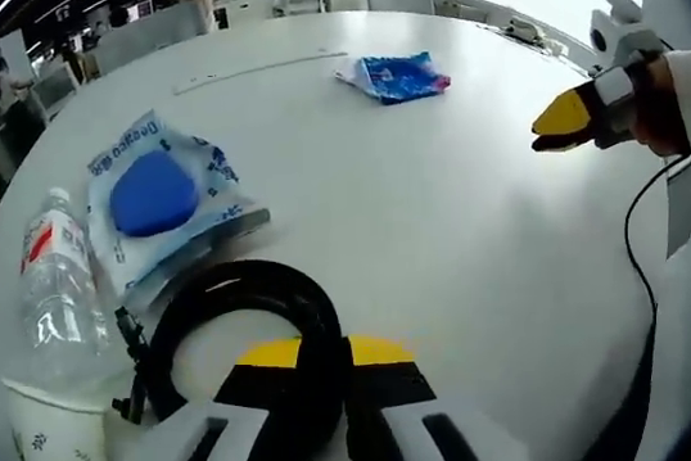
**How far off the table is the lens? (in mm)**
134 millimeters

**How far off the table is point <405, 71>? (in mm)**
16 millimeters

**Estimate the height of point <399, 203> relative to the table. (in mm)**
0 millimeters

